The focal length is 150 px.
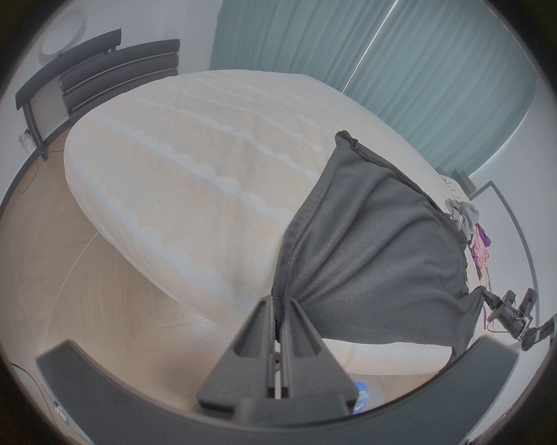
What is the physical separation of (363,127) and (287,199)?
508 millimetres

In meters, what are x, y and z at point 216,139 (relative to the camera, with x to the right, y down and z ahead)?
(-0.074, -0.099, 0.159)

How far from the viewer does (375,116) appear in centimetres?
84.8

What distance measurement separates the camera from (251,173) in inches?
5.97

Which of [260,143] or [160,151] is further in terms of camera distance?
[260,143]

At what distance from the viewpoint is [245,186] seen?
141 millimetres

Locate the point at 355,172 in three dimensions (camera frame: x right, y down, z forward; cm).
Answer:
(10.9, -7.1, 19.2)

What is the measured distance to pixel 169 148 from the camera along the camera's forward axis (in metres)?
0.132

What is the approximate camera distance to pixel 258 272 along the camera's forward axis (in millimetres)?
110

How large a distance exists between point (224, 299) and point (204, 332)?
1.482ft

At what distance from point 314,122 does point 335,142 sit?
76mm

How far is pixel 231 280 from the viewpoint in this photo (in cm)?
10.3

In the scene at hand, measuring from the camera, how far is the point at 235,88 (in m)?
0.269

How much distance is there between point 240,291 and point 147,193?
116mm

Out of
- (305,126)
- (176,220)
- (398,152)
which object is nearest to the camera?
(176,220)

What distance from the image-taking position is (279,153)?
0.601 feet

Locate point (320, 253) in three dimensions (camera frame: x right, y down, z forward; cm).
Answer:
(3.4, 2.5, 11.9)

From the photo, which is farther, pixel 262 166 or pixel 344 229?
pixel 262 166

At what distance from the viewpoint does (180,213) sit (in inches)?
4.32

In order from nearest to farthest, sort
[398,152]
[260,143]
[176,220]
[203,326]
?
[176,220] → [260,143] → [203,326] → [398,152]

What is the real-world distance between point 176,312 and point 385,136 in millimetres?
1060

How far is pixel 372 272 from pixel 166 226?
0.183m

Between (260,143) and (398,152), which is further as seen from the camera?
(398,152)
